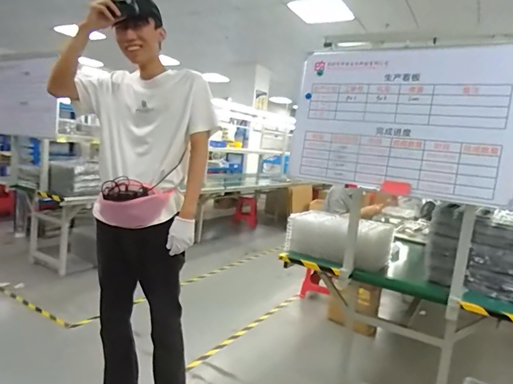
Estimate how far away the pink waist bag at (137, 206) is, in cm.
142.1
